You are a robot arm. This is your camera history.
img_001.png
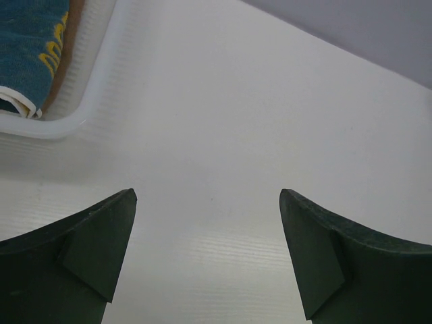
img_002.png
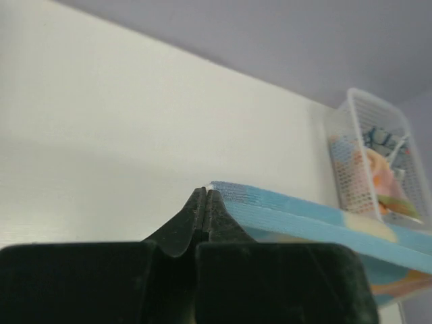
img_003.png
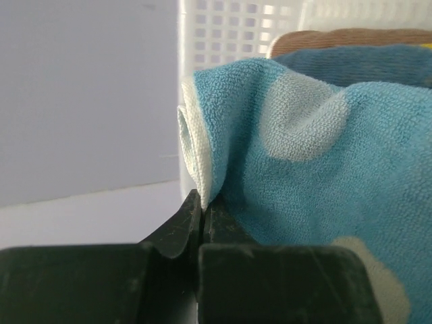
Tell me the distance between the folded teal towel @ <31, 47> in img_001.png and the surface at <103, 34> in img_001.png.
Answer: 11.8 cm.
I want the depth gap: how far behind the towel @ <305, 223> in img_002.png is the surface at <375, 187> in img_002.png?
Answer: 41.8 cm.
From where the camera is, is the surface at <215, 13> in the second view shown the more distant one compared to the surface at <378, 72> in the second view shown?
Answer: No.
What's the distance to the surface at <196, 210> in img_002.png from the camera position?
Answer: 10.9 cm.
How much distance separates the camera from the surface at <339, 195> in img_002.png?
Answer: 64.4 cm.
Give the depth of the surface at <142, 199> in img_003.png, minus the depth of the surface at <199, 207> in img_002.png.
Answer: 23.5 cm.
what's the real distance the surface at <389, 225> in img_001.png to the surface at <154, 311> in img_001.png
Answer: 38.4 cm.
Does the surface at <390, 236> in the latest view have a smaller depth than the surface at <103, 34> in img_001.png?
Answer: Yes.
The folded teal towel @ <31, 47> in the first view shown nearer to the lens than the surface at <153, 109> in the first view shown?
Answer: Yes.
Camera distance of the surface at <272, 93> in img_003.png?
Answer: 11.5 cm.
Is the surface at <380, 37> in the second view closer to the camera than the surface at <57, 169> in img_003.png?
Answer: No.
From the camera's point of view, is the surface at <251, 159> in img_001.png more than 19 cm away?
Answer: Yes.
